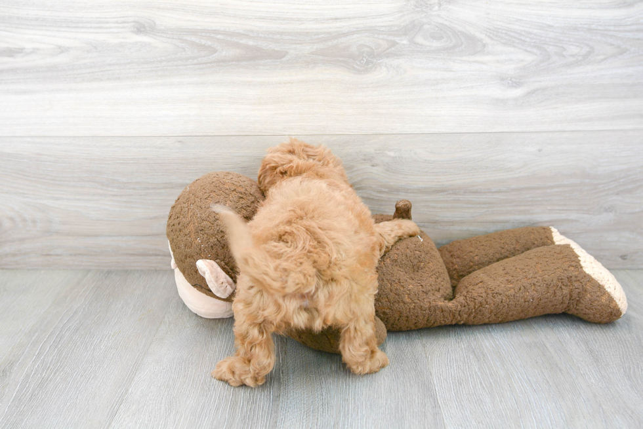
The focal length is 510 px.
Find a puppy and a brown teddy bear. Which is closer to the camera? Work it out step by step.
Puppy: pixel (306, 262), depth ≈ 49.6 cm
Brown teddy bear: pixel (403, 270), depth ≈ 65.0 cm
Depths: 49.6 < 65.0
Answer: puppy
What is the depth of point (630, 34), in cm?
66.8
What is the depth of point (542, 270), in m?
0.66
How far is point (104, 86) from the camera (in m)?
0.70
